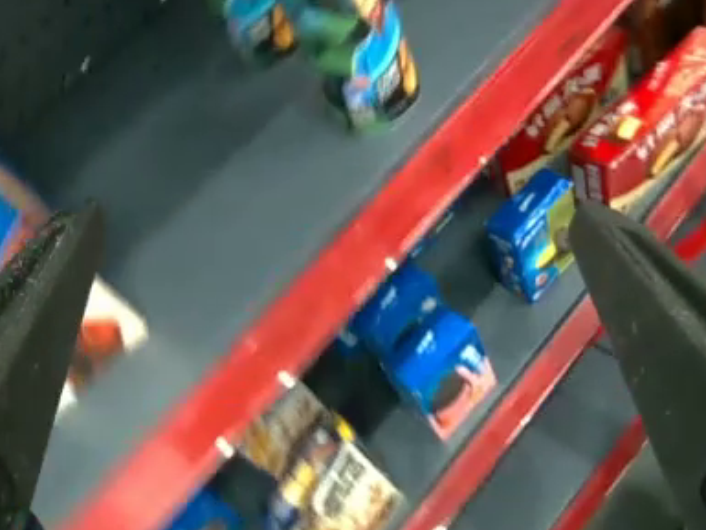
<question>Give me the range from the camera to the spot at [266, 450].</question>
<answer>It's 0.680 m away.</answer>
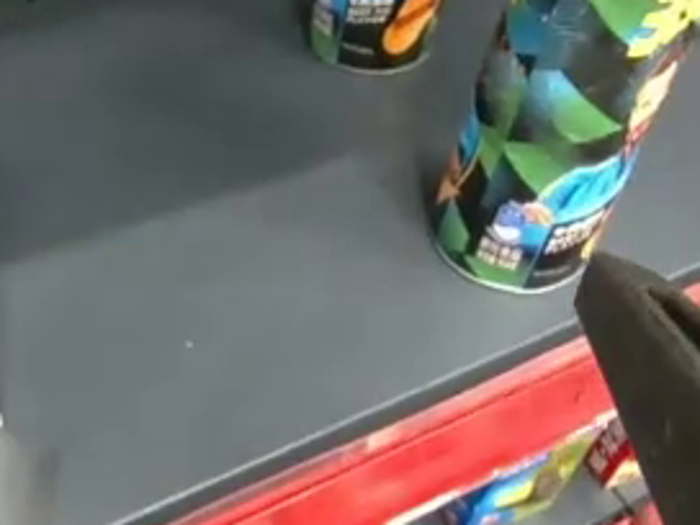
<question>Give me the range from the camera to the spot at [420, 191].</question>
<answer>It's 0.393 m away.</answer>
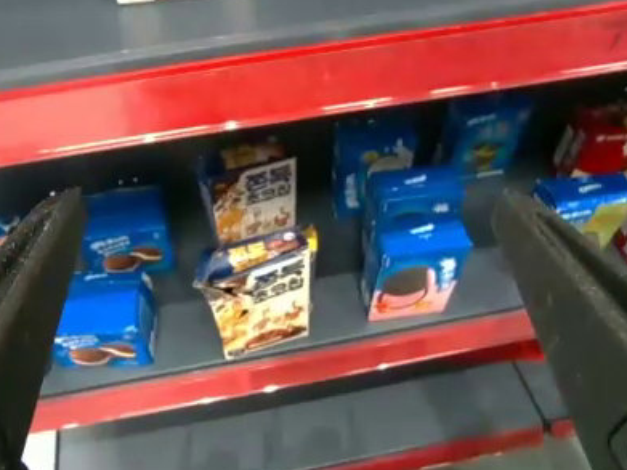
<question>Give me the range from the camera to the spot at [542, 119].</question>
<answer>It's 0.792 m away.</answer>
